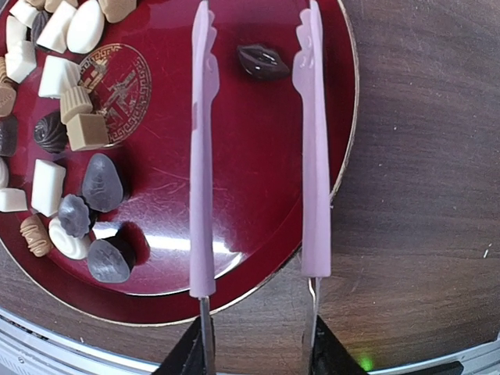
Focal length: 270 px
What translation, sideways and vertical only, points the jaws at the chocolate seen at 261,62?
A) right by 0 cm, then down by 9 cm
B) right by 0 cm, then up by 9 cm
B
Up or down from the gripper's aim in the wrist cam: how far to the red plate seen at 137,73?
A) up by 9 cm
B) down by 9 cm
A
Align with the red plate: left or right?
A) left
B) right
A
How far must you still advance to be level with the chocolate seen at 261,62?
A) 2 cm
B) 5 cm
C) 8 cm
D) 1 cm
C
How deep is the red plate relative to the fingertips, in the gripper's pointing direction?
A) 5 cm
B) 38 cm
C) 10 cm
D) 19 cm
C
